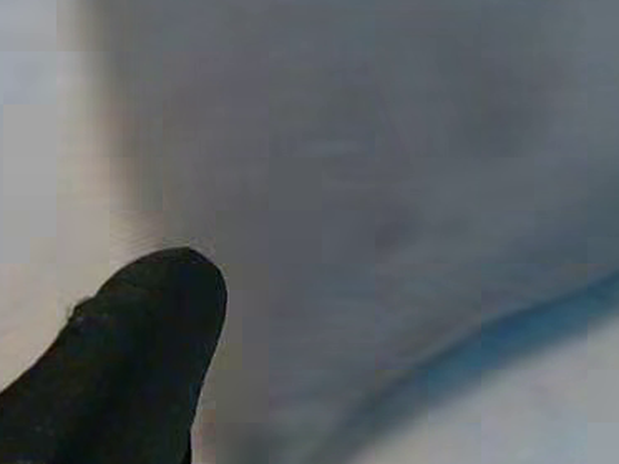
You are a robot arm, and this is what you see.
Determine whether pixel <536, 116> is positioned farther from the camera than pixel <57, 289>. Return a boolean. False
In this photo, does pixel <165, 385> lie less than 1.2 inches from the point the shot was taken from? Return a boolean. False
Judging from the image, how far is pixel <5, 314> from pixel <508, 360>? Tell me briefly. distance from pixel <5, 314> to pixel <508, 360> is roughly 8.0 inches
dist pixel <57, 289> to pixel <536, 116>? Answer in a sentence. A string stretched from pixel <57, 289> to pixel <536, 116> would measure 8.3 inches.
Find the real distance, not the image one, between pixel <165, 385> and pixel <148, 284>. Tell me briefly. Between pixel <165, 385> and pixel <148, 284>, the distance is 0.6 inches.
